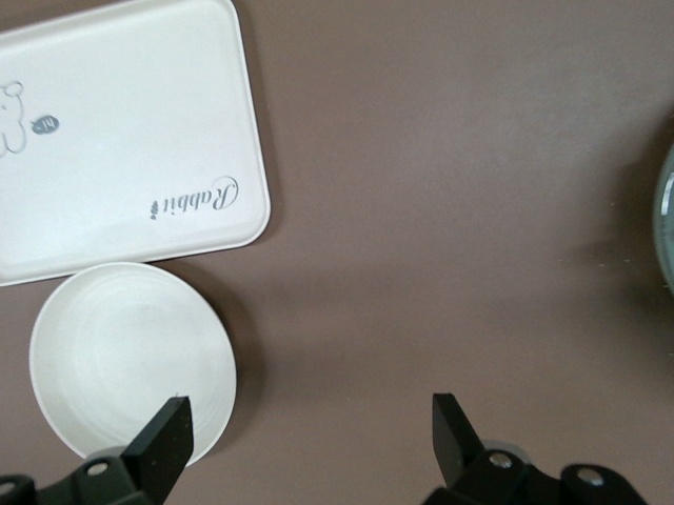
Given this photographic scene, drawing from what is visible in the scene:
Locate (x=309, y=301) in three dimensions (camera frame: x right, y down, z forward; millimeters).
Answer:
(-27, 41, 358)

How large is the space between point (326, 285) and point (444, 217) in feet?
0.38

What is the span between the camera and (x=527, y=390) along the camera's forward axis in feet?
1.11

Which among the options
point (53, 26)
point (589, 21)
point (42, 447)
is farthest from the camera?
point (42, 447)

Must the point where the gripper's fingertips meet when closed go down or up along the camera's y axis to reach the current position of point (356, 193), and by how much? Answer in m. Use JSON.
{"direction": "up", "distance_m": 0.111}

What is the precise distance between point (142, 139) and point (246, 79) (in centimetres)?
11.0

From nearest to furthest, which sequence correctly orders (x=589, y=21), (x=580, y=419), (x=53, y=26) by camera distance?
(x=589, y=21), (x=580, y=419), (x=53, y=26)

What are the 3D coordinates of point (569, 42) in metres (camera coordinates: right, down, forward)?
(0.177, -0.164, 0.312)

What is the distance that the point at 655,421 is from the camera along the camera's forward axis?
0.33 metres

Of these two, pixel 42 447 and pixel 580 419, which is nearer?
pixel 580 419

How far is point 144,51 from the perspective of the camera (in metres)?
0.35

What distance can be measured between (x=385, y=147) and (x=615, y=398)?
27.8 cm

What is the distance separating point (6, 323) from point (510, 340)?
478 millimetres

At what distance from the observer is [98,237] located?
0.38 meters

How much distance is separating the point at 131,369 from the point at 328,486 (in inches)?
8.46

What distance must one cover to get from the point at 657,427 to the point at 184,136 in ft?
1.52

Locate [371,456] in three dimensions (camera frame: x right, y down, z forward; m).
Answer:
(0.028, 0.180, 0.362)

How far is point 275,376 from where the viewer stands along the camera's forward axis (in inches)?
14.50

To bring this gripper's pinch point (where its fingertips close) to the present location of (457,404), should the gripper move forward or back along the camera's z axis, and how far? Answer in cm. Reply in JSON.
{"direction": "back", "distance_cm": 2.7}

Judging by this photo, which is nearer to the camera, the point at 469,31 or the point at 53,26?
the point at 469,31

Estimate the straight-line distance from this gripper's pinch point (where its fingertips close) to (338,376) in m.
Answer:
0.20

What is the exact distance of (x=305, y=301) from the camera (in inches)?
14.10

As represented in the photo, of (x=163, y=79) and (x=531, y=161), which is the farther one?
(x=163, y=79)

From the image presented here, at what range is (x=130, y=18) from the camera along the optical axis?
0.35 m

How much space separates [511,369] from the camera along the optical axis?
339 millimetres

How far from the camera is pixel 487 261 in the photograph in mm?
334

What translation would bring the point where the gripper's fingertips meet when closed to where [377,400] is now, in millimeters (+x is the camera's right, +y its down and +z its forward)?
(44, 69, 193)
